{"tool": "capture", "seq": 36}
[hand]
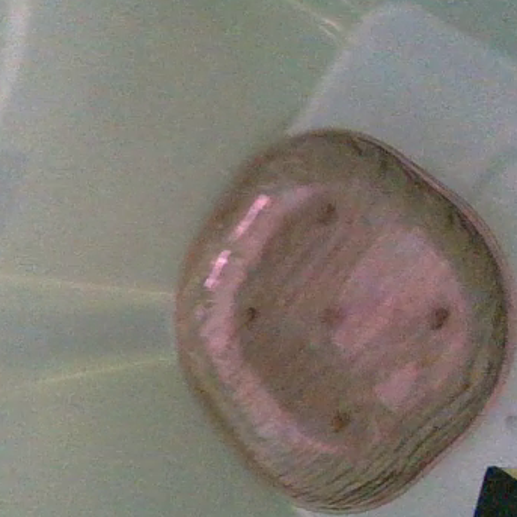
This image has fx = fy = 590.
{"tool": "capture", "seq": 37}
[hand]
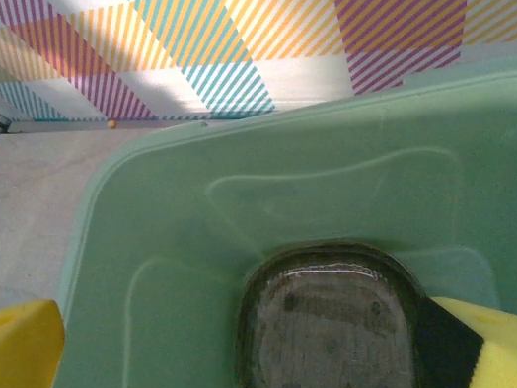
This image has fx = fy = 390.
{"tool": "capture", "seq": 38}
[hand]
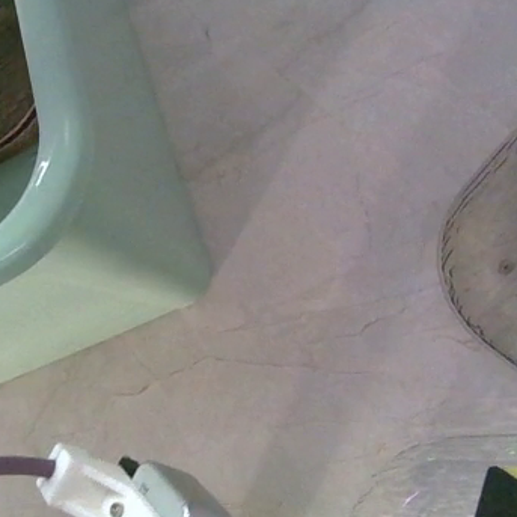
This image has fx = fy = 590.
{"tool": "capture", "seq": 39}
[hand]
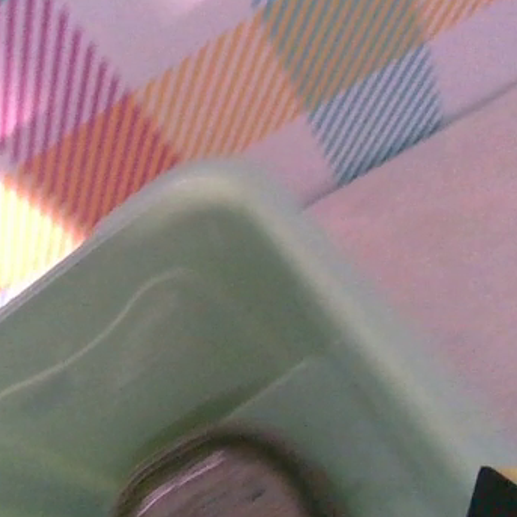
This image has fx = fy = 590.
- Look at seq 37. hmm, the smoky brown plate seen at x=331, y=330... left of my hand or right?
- Relative to my fingers, the smoky brown plate seen at x=331, y=330 is on my right.
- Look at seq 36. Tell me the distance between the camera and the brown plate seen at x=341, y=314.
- The camera's distance to the brown plate seen at x=341, y=314 comes out to 25.7 cm.
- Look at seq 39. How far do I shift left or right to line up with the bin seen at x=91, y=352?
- To line the gripper up with the bin seen at x=91, y=352, it needs to move 4.8 cm to the left.
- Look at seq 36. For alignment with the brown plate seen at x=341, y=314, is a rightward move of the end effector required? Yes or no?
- yes
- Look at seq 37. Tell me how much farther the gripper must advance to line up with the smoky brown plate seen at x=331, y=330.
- Depth-wise, along the approach, the smoky brown plate seen at x=331, y=330 lies in front of the fingers by 14.6 cm.
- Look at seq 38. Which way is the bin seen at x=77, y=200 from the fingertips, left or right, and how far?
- Lining my fingers up with the bin seen at x=77, y=200 takes a sideways move of 3.3 cm to the left.
